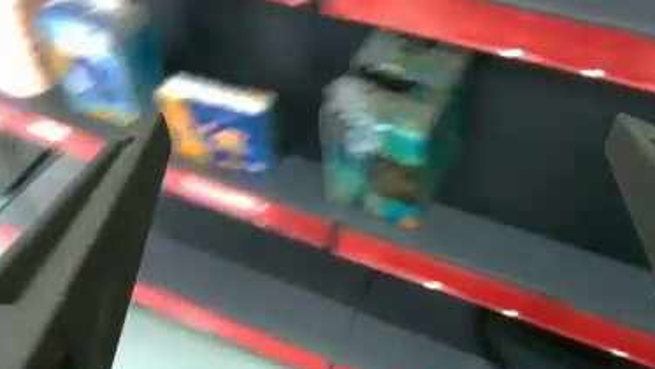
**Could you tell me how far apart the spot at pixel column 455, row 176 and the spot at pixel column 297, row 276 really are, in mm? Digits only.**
429

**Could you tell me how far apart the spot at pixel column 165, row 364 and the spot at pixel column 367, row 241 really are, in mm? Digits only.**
577

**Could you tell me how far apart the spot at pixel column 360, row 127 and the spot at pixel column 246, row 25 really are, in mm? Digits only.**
372

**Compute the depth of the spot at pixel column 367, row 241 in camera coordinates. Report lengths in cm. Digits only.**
81.7

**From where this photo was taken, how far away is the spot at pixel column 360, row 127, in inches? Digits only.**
28.2

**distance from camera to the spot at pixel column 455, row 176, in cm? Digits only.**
88.4

